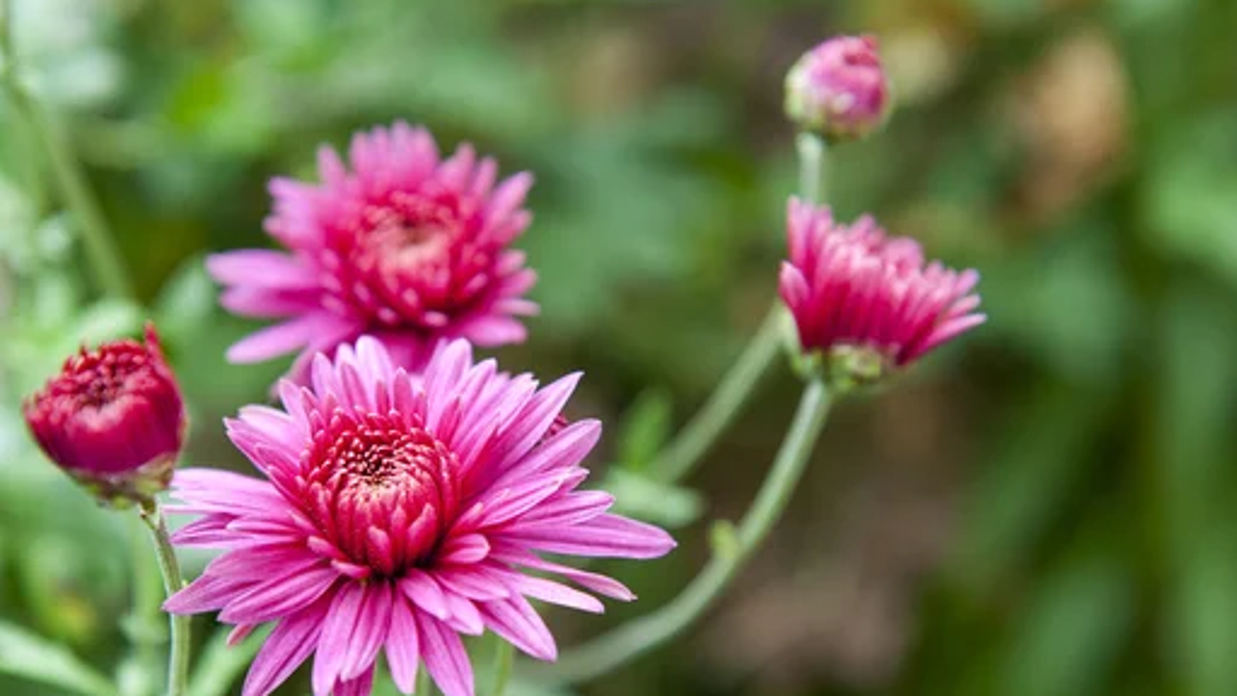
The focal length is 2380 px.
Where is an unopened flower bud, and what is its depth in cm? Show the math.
Pixel: (112, 419)
Edge pixels: (102, 346), (126, 501)
Size in the image = √((126 - 102)² + (501 - 346)²) = 157 px
True size ≈ 1.6 cm
Depth = focal length × true size / size in the image = 2380 × 1.6 / 157 = 24.3 cm
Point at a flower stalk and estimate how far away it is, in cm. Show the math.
Pixel: (747, 358)
Edge pixels: (677, 482), (825, 143)
Size in the image = √((825 - 677)² + (482 - 143)²) = 370 px
True size ≈ 4.9 cm
Depth = focal length × true size / size in the image = 2380 × 4.9 / 370 = 31.5 cm
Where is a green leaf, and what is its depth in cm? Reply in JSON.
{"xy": [35, 660], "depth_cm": 28.3}
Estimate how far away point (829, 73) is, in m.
0.29
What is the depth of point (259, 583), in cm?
23.7
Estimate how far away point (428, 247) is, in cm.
27.0
